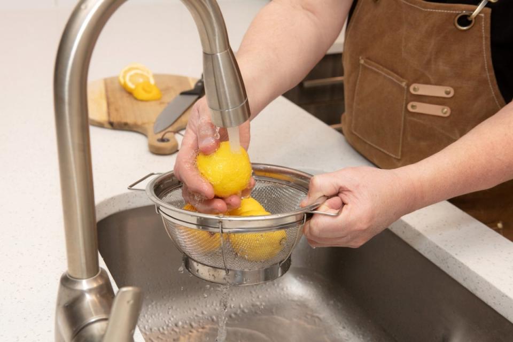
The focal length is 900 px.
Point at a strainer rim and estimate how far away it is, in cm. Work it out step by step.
Pixel: (240, 219)
Edges: (150, 198), (321, 198)
Size in the image = 321 - 150 = 171 px
Real size ≈ 21.5 cm
Depth = focal length · real size / size in the image = 900 · 21.5 / 171 = 113.2 cm
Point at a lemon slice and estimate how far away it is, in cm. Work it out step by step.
Pixel: (130, 69)
Edges: (118, 77), (144, 65)
Size in the image = √((144 - 118)² + (77 - 65)²) = 29 px
Real size ≈ 5.6 cm
Depth = focal length · real size / size in the image = 900 · 5.6 / 29 = 173.8 cm
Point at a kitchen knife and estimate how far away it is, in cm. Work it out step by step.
Pixel: (178, 107)
Edges: (153, 130), (202, 83)
Size in the image = √((202 - 153)² + (130 - 83)²) = 68 px
Real size ≈ 12.4 cm
Depth = focal length · real size / size in the image = 900 · 12.4 / 68 = 164.1 cm
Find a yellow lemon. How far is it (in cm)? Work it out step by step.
Pixel: (225, 170)
Edges: (199, 154), (248, 183)
Size in the image = √((248 - 199)² + (183 - 154)²) = 57 px
Real size ≈ 7.3 cm
Depth = focal length · real size / size in the image = 900 · 7.3 / 57 = 115.3 cm
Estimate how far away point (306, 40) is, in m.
1.463
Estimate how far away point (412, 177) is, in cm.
119.2
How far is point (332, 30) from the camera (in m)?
1.511
